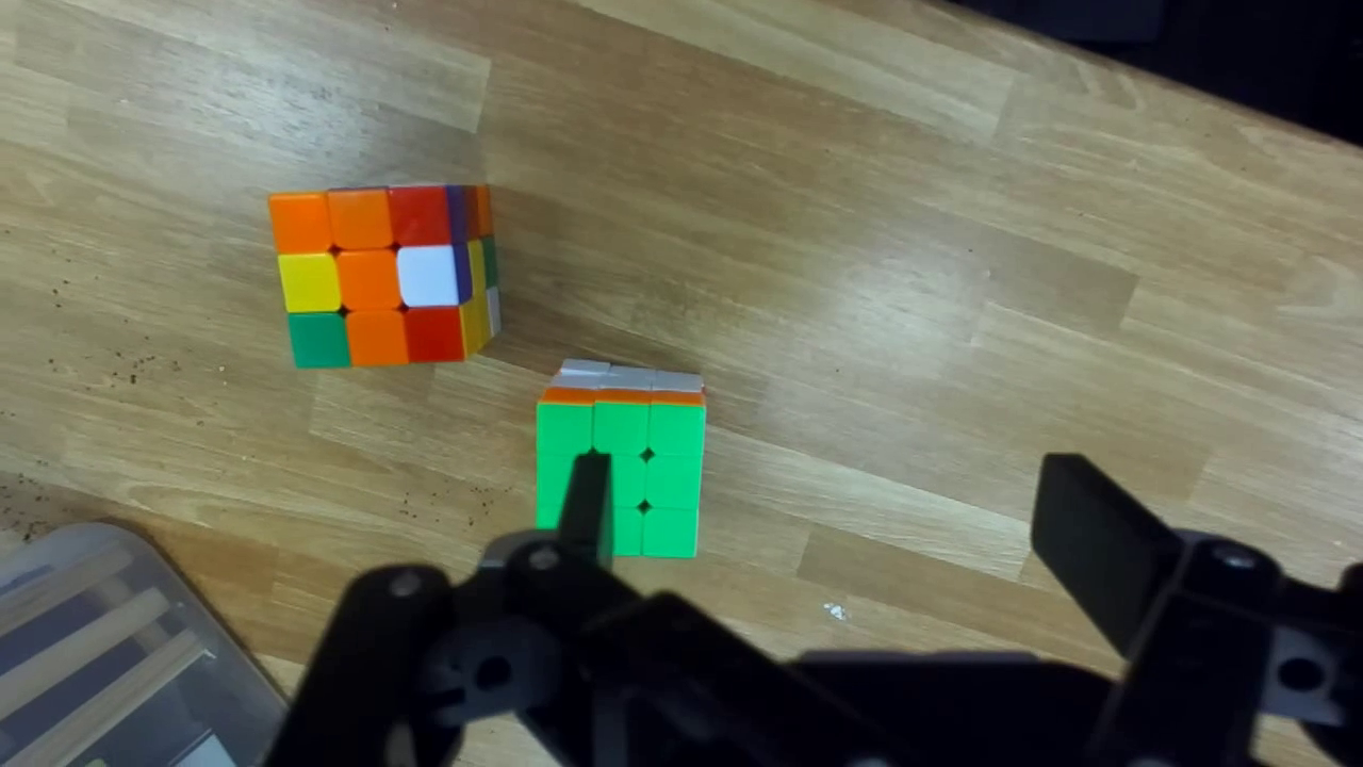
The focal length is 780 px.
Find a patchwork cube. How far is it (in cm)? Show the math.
Pixel: (386, 248)
Edge pixels: (380, 187), (391, 365)
Span in pixels = √((391 − 380)² + (365 − 187)²) = 178 px
Actual span ≈ 5.6 cm
Distance = focal length × actual span ÷ span in pixels = 780 × 5.6 ÷ 178 = 24.5 cm
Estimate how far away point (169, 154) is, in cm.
29.4
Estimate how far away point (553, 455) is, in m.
0.263
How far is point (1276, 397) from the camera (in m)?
0.320
